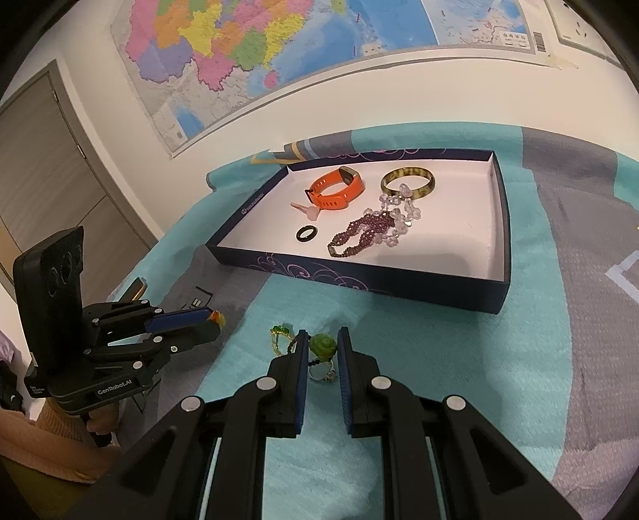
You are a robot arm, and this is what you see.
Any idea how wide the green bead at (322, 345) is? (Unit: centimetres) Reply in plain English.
Looks like 1.5 centimetres.
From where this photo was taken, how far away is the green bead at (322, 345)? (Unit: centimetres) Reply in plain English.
Approximately 12.3 centimetres.
